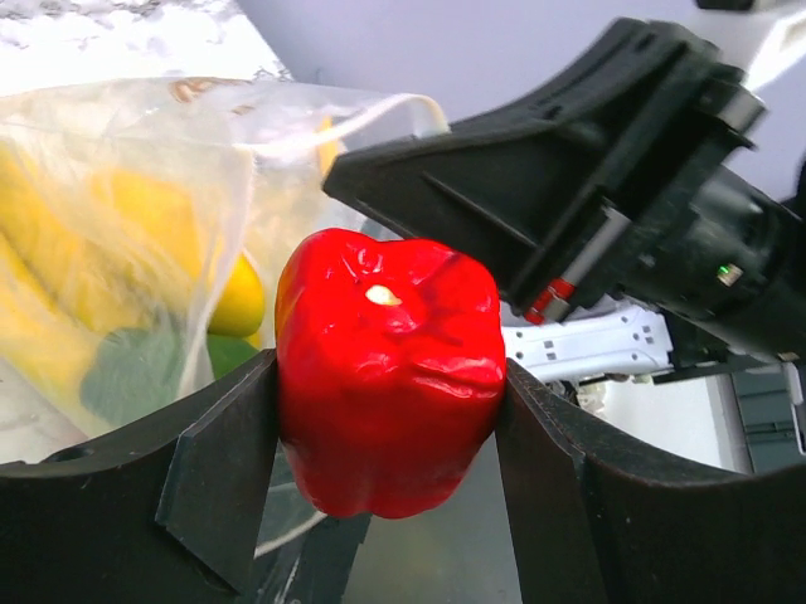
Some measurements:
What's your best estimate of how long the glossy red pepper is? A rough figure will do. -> 81 millimetres
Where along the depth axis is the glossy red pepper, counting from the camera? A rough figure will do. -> 114 millimetres
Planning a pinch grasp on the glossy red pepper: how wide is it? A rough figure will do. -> 55 millimetres
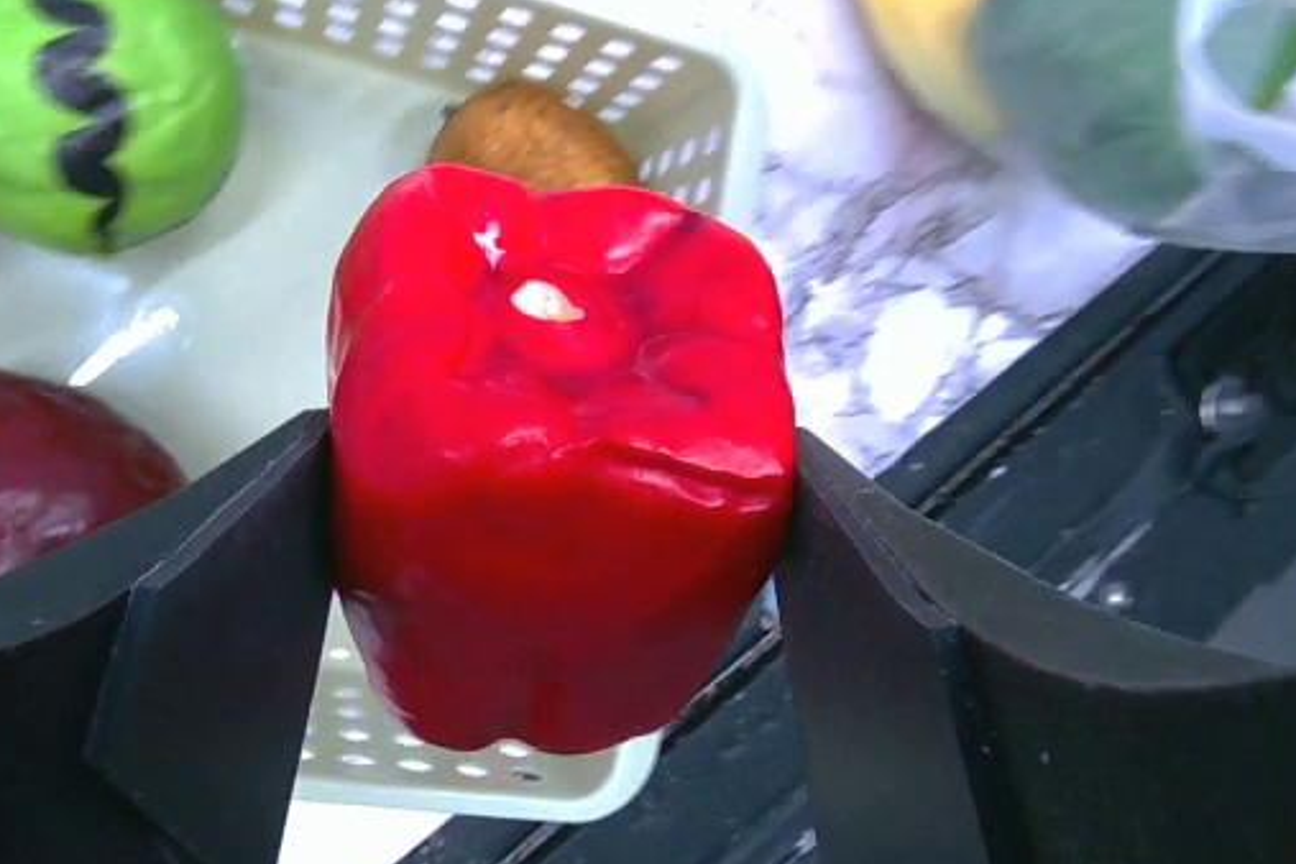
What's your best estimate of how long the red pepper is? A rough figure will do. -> 83 millimetres
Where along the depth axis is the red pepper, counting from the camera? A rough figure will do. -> 115 millimetres
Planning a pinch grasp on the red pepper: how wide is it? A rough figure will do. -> 56 millimetres
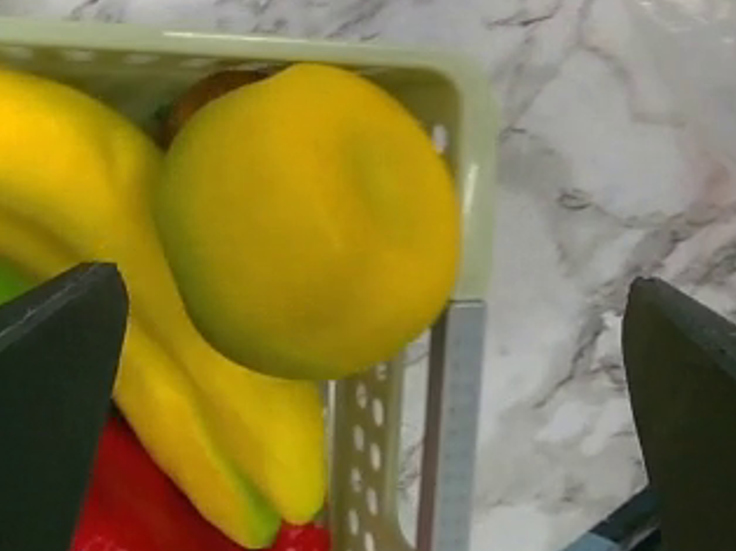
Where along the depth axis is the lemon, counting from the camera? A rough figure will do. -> 187 millimetres
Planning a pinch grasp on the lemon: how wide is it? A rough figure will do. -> 70 millimetres
